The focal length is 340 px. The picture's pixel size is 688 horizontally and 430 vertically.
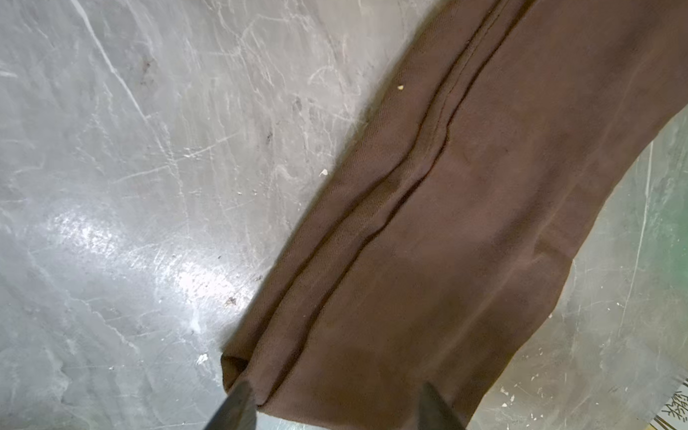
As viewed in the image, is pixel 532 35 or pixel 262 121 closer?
pixel 262 121

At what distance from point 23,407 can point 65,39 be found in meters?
0.220

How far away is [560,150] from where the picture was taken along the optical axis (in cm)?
29.5

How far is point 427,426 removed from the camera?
8.5cm

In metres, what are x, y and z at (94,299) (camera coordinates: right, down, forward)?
(-0.160, 0.050, 0.207)

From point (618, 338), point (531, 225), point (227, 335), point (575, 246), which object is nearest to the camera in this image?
point (227, 335)

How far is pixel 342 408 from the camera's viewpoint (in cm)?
30.7

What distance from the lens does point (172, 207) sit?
20.6 cm

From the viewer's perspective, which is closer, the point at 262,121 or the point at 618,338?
the point at 262,121

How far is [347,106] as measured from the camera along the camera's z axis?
0.223 m

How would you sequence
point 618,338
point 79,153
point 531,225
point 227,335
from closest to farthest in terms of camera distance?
point 79,153 → point 227,335 → point 531,225 → point 618,338

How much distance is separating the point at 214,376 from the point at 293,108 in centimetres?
19.7

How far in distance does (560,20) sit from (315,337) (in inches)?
11.48

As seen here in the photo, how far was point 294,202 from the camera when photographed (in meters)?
0.232

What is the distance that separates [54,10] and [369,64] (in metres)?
0.171

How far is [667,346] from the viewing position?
55.0 centimetres

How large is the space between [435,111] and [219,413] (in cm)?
22.0

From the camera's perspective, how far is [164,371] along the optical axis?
0.241m

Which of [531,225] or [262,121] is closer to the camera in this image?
[262,121]

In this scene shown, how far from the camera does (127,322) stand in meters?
0.219

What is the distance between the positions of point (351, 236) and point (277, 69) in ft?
0.387

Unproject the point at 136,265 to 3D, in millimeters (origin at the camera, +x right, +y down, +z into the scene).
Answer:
(-133, 30, 210)

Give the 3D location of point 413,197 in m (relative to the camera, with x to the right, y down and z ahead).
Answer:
(0.052, -0.013, 0.254)
